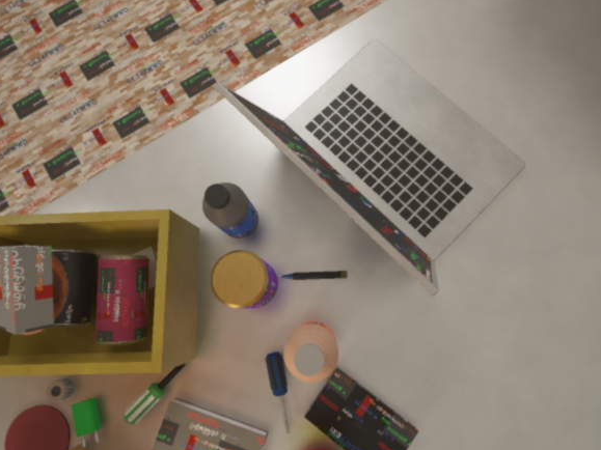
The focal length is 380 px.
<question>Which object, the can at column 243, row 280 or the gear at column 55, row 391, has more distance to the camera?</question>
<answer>The gear, I'd say.</answer>
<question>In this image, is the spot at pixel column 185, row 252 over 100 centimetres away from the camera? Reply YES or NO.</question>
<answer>NO</answer>
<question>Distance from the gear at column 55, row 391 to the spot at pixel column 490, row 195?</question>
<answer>Best guess: 71.6 centimetres.</answer>
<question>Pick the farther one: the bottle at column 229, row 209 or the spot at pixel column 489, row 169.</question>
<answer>The spot at pixel column 489, row 169, it's more distant.</answer>
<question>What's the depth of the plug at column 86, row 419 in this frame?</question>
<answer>It's 53.4 centimetres away.</answer>
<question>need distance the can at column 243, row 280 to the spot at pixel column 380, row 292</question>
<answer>Best guess: 21.7 centimetres.</answer>
